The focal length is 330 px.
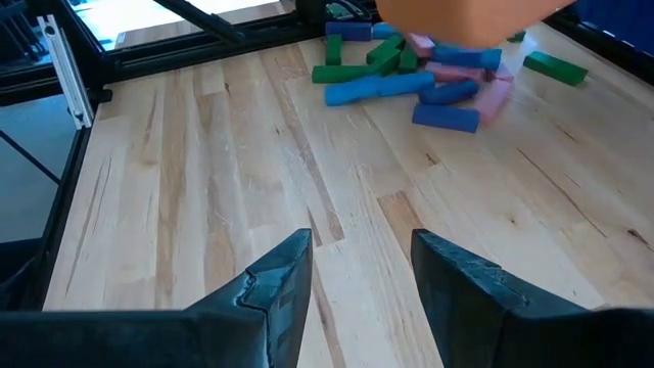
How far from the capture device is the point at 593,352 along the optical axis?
0.132 feet

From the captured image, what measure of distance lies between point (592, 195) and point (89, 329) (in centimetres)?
40.5

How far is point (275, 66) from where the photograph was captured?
1.704 ft

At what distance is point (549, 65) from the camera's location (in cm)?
45.1

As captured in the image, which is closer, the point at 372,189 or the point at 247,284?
the point at 247,284

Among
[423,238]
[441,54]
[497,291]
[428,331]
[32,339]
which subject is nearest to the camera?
[32,339]

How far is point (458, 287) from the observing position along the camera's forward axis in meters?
0.073

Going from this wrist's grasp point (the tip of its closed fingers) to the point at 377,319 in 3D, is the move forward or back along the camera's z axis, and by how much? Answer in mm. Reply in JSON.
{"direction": "forward", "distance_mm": 154}

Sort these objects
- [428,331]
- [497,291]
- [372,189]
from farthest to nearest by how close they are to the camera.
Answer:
[372,189]
[428,331]
[497,291]

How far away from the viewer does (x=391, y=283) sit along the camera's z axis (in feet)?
0.920

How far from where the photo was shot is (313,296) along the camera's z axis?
27.8 cm

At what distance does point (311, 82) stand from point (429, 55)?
174 millimetres

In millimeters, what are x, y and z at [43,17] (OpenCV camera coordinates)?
(-382, -222, 434)

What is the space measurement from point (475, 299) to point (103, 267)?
0.351m

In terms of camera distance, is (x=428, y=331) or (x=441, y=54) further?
(x=441, y=54)

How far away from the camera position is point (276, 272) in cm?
7.3

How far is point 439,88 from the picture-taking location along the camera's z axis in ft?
1.378

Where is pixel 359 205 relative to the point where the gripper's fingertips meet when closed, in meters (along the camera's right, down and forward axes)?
(0.017, 0.002, 0.226)

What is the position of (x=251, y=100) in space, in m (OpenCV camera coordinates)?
(-0.112, -0.120, 0.466)

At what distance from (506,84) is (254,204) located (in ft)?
1.212

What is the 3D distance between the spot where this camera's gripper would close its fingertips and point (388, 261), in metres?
0.195

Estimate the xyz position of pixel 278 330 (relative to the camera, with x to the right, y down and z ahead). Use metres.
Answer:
(-0.011, 0.029, 0.065)

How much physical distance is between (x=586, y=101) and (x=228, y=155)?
453 mm

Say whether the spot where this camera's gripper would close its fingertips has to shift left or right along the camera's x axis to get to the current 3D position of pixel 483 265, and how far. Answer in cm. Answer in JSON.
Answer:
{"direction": "right", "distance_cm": 2.5}

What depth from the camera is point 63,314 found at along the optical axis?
0.116ft

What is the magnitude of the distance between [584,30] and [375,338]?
55.1cm

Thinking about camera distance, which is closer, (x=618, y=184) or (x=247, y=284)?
(x=247, y=284)
